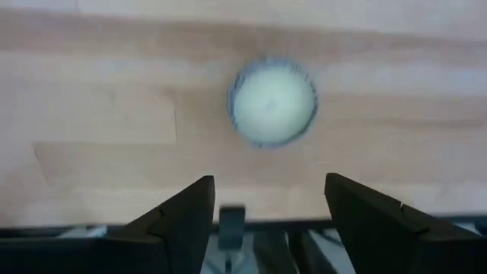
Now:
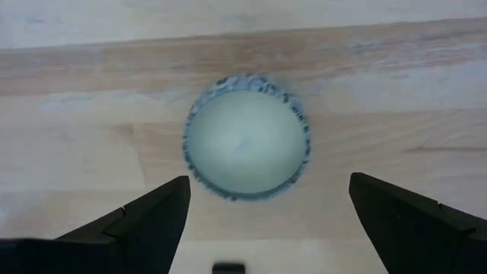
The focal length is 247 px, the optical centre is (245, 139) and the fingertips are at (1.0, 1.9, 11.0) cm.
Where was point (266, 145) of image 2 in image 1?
[286, 108]
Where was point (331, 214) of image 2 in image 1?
[315, 165]
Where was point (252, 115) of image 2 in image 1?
[281, 86]
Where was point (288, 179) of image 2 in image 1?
[297, 132]
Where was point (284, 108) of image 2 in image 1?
[304, 84]
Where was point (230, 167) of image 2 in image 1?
[259, 122]
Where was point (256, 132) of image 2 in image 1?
[281, 99]
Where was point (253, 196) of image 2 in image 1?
[273, 144]
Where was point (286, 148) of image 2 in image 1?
[300, 110]
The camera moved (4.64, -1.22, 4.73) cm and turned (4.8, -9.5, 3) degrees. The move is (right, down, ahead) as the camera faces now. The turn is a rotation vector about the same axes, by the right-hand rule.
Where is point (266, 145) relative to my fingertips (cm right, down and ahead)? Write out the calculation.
In image 1: (286, 108)
Lens distortion: small
With the camera's turn undone = (286, 108) rotated by (-4.8, 9.5, -3) degrees = (328, 125)
Parallax in x = 328 - 266 = 62 px
Pixels from centre = 328 - 245 = 83 px
Depth = (focal length · move right - pixels from centre · move ahead) / parallax = (247 · 4.64 - 83 · 4.73) / 62 = (1146.08 - 392.59) / 62 = 753.49 / 62 = 12.2 cm
Right of the camera = (x - centre x) · depth / focal length = (266 - 245) · 12.2 / 247 = 1.0 cm
Down from the camera = (y - centre y) · depth / focal length = (145 - 139) · 12.2 / 247 = 0.3 cm
From the fingertips = (right, down, depth) - fingertips = (1.0, 0.3, 12.2) - (1.0, 1.9, 11.0) = (0.0, -1.6, 1.2) cm
Between the fingers? no
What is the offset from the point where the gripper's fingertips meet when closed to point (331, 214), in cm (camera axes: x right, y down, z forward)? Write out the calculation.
In image 1: (315, 165)
Lens distortion: small
With the camera's turn undone = (315, 165) rotated by (-4.8, 9.5, -3) degrees = (365, 183)
Parallax in x = 365 - 331 = 34 px
Pixels from centre = 365 - 245 = 120 px
Depth = (focal length · move right - pixels from centre · move ahead) / parallax = (247 · 4.64 - 120 · 4.73) / 34 = (1146.08 - 567.6) / 34 = 578.48 / 34 = 17.0 cm
Right of the camera = (x - centre x) · depth / focal length = (331 - 245) · 17.0 / 247 = 5.9 cm
Down from the camera = (y - centre y) · depth / focal length = (214 - 139) · 17.0 / 247 = 5.2 cm
From the fingertips = (right, down, depth) - fingertips = (5.9, 5.2, 17.0) - (1.0, 1.9, 11.0) = (4.9, 3.3, 6.0) cm
Between the fingers? no
